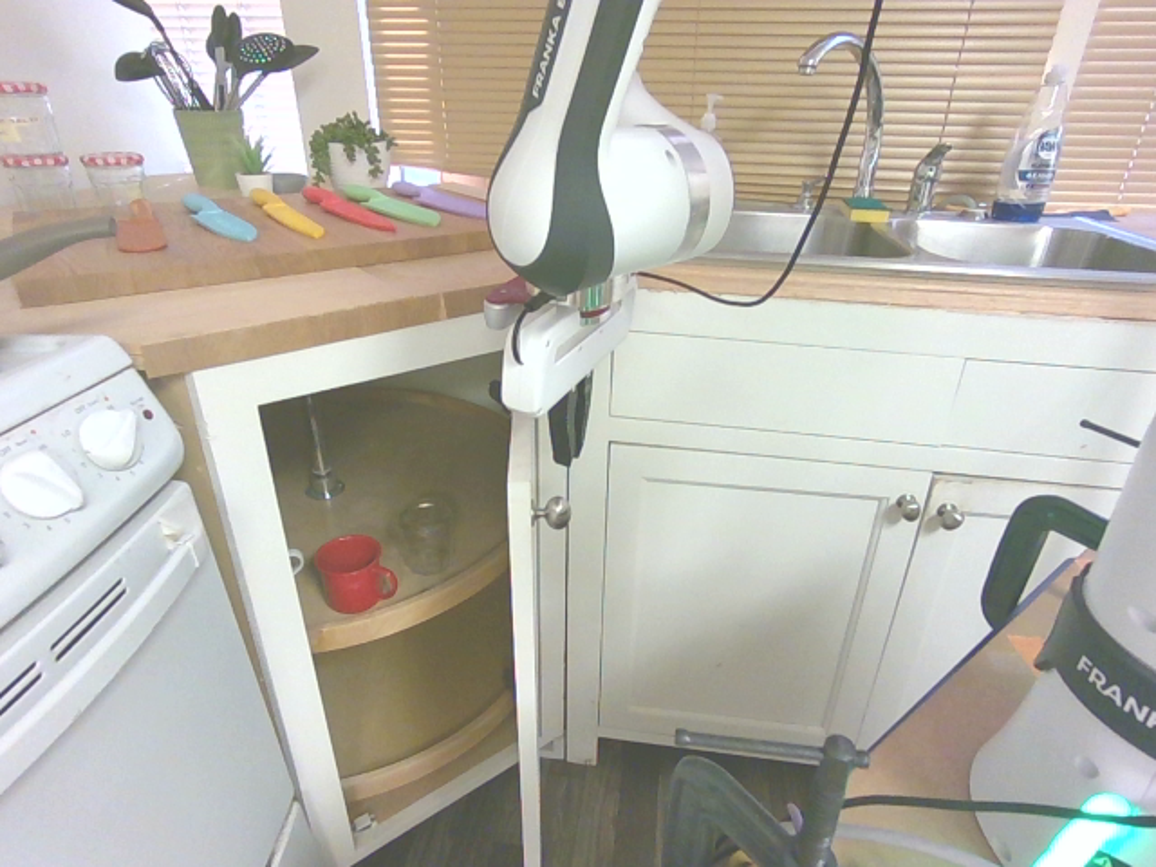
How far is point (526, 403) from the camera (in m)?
0.559
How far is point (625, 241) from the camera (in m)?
0.431
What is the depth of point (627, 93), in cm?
38.1
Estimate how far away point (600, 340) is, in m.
0.646
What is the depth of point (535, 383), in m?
0.550
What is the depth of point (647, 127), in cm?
46.4
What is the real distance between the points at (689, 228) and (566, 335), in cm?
14.9
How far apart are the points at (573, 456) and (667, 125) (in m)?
0.318
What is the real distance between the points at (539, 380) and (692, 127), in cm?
21.2
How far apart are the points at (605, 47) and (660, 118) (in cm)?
12.2
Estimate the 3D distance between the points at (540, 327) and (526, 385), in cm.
4.7
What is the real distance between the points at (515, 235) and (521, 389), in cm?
15.5
